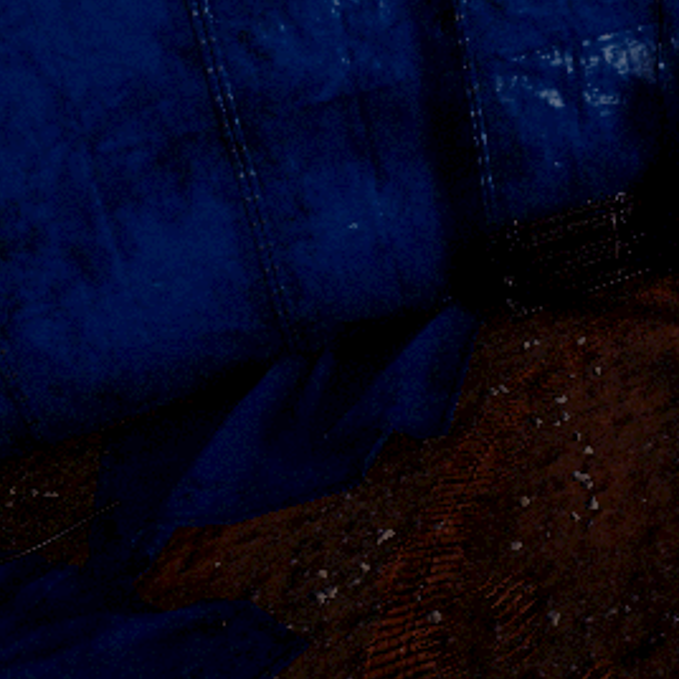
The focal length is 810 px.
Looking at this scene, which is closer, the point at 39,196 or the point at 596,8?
the point at 39,196

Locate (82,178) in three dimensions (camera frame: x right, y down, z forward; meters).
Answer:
(-3.47, -2.27, 12.14)

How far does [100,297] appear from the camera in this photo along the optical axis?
1277 cm

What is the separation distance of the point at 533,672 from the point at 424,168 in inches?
345

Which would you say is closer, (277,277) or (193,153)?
(193,153)

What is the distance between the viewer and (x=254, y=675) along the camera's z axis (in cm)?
793

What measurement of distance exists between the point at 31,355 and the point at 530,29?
9410 millimetres

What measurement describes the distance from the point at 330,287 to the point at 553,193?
450 cm

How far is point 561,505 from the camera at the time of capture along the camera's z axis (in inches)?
350

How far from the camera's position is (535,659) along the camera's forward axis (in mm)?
7149

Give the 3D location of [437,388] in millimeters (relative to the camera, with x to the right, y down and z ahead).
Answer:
(1507, 720, 11857)

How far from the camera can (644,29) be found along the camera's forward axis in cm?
1391

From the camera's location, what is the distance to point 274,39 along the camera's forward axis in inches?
480

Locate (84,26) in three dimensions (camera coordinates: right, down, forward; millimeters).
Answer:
(-3271, -4192, 11494)

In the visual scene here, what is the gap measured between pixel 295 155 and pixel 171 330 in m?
3.34

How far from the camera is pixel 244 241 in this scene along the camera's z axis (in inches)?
516

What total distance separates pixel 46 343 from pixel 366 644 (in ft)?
23.6

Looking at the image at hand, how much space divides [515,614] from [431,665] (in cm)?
93

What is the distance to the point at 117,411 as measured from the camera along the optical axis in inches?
529

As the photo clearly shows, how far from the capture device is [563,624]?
291 inches
